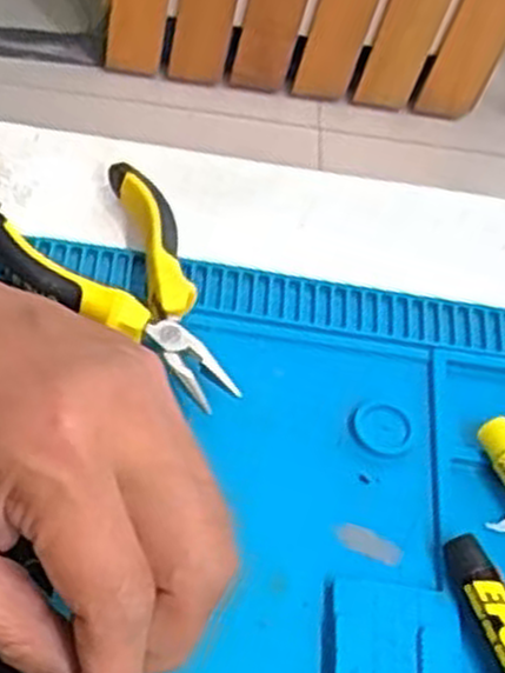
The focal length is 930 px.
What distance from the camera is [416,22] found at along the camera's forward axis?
1.599 meters

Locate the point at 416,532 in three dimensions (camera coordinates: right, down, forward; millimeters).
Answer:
(59, 72, 340)

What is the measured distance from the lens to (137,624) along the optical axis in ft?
0.728

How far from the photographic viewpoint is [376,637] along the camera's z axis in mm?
309

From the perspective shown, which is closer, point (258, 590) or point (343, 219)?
point (258, 590)

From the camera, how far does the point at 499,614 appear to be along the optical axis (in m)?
0.311

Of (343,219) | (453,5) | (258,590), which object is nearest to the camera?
(258,590)

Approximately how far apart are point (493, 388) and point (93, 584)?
0.723ft

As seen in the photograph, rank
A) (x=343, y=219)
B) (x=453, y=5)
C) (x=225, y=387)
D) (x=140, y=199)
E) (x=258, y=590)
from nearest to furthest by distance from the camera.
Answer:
(x=258, y=590) → (x=225, y=387) → (x=140, y=199) → (x=343, y=219) → (x=453, y=5)

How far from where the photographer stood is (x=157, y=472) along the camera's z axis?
23.0 cm

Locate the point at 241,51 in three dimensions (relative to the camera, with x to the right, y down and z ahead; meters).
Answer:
(-0.026, -0.444, 1.632)

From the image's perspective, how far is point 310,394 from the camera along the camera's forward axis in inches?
14.44

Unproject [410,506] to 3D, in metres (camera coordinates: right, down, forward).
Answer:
(0.058, 0.064, 0.347)

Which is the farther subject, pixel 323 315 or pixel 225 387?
pixel 323 315

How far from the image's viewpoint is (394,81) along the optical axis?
1.638m

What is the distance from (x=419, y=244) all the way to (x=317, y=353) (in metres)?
0.092

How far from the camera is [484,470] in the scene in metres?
0.363

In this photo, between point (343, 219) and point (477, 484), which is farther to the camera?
point (343, 219)

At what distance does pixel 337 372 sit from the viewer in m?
0.375

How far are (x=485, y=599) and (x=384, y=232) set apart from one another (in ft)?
0.606

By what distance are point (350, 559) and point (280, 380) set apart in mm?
77
